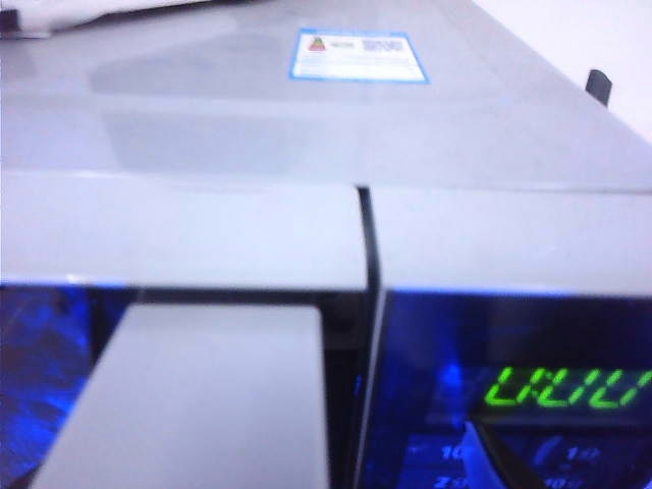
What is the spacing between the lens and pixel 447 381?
0.299 ft

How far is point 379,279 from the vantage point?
77 millimetres

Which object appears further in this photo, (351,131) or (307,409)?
(351,131)

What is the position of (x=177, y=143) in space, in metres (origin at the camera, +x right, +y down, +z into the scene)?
(-0.036, -0.023, 0.108)

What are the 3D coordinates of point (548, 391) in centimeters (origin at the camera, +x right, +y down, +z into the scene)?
(4.3, 3.0, 9.3)

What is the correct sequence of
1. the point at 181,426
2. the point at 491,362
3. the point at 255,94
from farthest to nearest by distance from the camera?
the point at 255,94 → the point at 491,362 → the point at 181,426

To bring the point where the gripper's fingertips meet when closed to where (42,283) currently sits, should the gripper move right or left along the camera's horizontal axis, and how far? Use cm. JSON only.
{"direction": "left", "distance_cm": 3.7}

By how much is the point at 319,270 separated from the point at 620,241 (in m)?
0.057

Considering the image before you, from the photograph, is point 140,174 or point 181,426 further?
point 140,174

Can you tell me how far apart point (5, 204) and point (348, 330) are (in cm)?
6.8

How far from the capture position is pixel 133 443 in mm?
58

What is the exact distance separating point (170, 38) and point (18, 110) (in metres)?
0.073

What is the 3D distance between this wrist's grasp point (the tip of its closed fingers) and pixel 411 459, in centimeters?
3.2

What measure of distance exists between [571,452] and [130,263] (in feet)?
0.338

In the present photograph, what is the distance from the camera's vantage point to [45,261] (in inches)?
2.98

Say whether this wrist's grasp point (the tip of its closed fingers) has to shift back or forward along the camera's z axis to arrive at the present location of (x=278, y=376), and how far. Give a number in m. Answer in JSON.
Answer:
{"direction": "back", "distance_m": 0.030}

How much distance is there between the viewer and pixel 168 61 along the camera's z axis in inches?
5.99

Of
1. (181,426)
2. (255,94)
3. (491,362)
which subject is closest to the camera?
(181,426)

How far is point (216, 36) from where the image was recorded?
0.588 feet

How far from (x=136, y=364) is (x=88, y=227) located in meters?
0.029

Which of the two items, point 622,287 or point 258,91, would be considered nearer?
point 622,287

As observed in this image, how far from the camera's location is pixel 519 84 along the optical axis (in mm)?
150

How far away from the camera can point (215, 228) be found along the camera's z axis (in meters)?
0.084

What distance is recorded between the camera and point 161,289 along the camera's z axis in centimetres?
7.4

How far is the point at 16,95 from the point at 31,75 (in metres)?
0.015

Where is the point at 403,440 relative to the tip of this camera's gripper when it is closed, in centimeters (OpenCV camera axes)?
(2.5, 0.6, 0.7)

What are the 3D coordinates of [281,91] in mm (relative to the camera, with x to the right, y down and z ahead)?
(-15, -45, 137)
